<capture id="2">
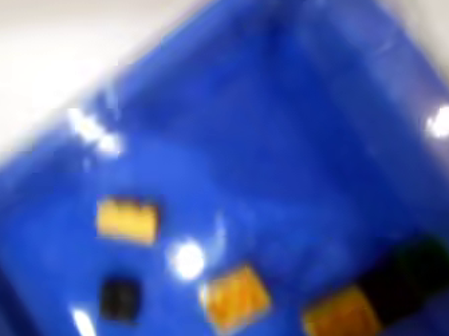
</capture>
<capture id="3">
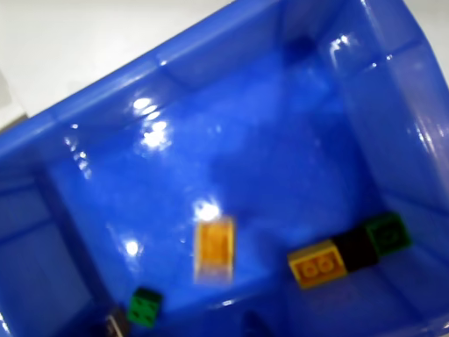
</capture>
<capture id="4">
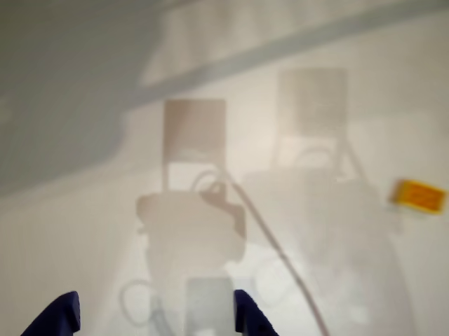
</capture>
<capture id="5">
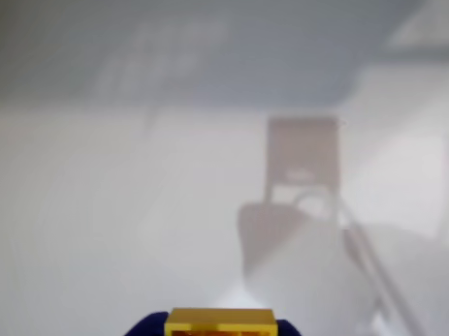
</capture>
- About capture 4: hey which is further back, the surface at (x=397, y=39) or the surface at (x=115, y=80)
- the surface at (x=115, y=80)
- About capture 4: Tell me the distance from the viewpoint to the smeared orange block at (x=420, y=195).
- 18.1 cm
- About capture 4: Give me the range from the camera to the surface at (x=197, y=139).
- 21.6 cm
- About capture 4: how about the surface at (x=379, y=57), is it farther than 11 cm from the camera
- yes
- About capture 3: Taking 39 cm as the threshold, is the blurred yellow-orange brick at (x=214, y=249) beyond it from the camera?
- no
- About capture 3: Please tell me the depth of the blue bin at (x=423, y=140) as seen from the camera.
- 11.0 cm
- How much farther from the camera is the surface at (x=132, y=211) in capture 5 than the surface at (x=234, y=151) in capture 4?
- 9.2 cm
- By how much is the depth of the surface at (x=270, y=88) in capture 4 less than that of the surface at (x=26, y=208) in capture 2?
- 3.1 cm
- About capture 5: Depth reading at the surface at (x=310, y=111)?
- 26.0 cm
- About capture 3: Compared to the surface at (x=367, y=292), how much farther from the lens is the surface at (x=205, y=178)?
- 4.0 cm
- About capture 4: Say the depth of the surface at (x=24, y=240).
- 24.2 cm
